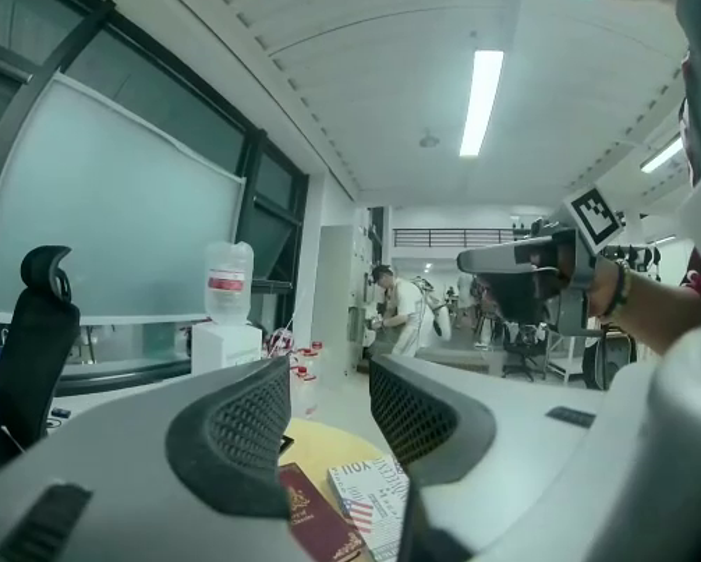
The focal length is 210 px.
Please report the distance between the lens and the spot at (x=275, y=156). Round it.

approximately 2.02 m

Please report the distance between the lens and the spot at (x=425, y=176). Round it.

approximately 2.91 m

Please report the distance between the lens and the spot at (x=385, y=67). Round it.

approximately 1.21 m

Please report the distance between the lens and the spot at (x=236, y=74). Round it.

approximately 0.97 m

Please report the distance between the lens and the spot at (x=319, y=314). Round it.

approximately 2.32 m

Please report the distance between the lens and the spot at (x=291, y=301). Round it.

approximately 2.41 m

